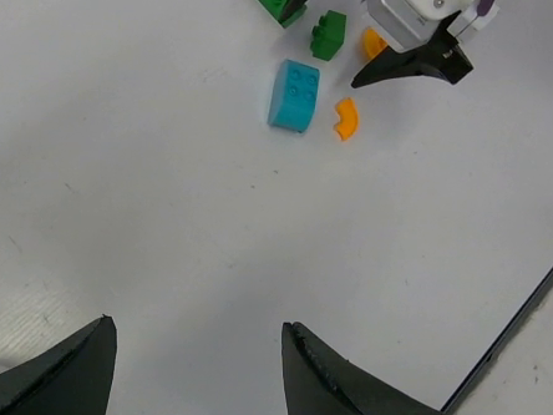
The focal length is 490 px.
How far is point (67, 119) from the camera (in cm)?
41.9
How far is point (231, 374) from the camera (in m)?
0.422
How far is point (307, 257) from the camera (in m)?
0.455
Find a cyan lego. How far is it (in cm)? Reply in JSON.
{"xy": [297, 82], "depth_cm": 43.5}
